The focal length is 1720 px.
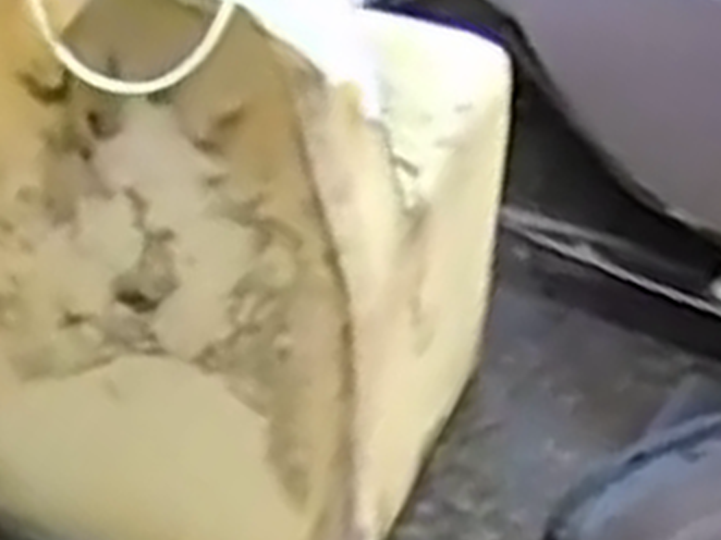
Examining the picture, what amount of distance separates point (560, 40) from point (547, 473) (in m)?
0.140

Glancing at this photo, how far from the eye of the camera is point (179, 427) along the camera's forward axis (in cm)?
41.5

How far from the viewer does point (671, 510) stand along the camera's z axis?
0.456m

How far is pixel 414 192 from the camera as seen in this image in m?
0.397

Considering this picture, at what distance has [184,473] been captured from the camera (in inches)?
16.73

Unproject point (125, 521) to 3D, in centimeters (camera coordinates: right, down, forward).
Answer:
(-6.1, 6.5, 44.3)

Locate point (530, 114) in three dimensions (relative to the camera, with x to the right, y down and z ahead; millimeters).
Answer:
(55, -51, 570)

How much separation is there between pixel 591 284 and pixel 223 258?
7.71 inches

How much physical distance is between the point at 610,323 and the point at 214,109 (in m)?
0.216

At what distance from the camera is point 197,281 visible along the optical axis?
371 mm

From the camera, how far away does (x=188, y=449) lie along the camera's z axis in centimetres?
41.9

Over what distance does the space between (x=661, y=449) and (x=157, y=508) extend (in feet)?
0.442

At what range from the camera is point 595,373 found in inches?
20.54

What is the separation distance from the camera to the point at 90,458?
43.5 centimetres

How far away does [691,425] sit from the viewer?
0.475 meters

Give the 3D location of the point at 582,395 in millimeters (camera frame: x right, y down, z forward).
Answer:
(64, 36, 513)
